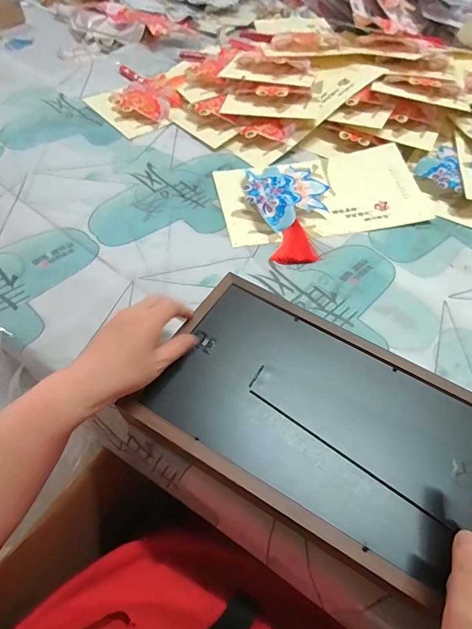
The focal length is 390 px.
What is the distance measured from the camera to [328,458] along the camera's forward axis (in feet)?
1.146

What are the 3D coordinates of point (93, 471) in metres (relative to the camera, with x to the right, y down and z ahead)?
(-0.171, 0.192, 0.476)

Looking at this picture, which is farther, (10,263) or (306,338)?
(10,263)

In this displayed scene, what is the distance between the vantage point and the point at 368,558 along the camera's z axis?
11.66 inches

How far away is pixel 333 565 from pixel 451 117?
2.514 feet

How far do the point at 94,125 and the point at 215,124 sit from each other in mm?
226

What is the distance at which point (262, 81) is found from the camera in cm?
71.8

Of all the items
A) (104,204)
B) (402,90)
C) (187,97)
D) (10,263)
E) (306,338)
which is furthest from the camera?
(187,97)

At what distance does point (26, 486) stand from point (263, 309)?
0.903 feet

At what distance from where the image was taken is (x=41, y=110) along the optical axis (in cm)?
75.8

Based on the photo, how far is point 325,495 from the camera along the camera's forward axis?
33.3 cm

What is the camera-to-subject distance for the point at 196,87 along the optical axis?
0.776 metres

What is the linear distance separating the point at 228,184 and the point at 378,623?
1.944 ft

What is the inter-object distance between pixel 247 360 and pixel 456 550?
237mm

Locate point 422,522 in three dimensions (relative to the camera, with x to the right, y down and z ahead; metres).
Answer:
(0.163, 0.182, 0.323)

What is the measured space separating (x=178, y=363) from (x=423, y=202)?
0.480 metres

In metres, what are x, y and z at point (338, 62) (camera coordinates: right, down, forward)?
(0.205, -0.498, 0.762)

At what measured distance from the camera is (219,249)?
1.813 feet

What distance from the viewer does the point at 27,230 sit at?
57.3 cm

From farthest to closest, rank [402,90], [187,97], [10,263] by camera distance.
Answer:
[187,97]
[402,90]
[10,263]

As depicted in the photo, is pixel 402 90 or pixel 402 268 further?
pixel 402 90

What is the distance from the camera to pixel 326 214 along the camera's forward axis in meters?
0.595

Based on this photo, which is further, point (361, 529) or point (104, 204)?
point (104, 204)
